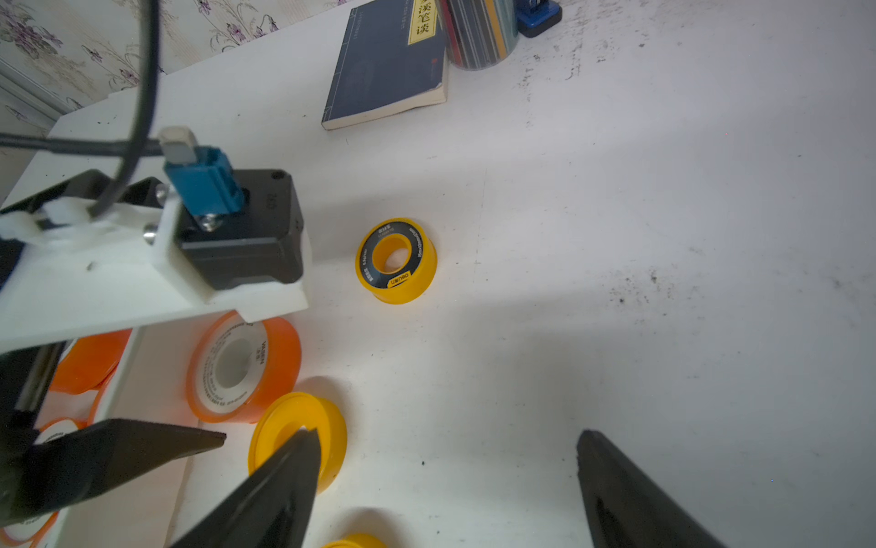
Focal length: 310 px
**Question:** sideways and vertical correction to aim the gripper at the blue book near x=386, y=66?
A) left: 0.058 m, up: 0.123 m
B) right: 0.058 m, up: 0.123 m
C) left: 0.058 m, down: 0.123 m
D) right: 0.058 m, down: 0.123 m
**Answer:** A)

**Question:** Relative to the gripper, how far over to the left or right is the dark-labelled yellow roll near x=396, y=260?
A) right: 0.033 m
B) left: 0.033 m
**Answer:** B)

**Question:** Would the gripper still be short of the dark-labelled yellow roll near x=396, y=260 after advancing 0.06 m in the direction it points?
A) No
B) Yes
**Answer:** B)

